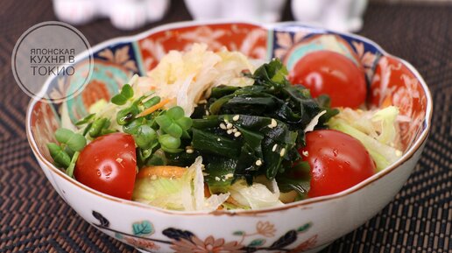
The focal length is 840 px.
* **Distance (the wakame seaweed located at (257, 129), the salad located at (231, 133)):** 0.9 cm
* **the cherry tomato located at (331, 78) z-depth:** 36.3 cm
* **camera depth of the wakame seaweed:** 29.8 cm
* **which farther the spot at (293, 124) or the spot at (271, 43):** The spot at (271, 43)
* **farther object (the spot at (179, 162) | the spot at (446, 57)):** The spot at (446, 57)
* **point-to-point distance the cherry tomato located at (331, 78)–the spot at (293, 124):** 6.2 cm
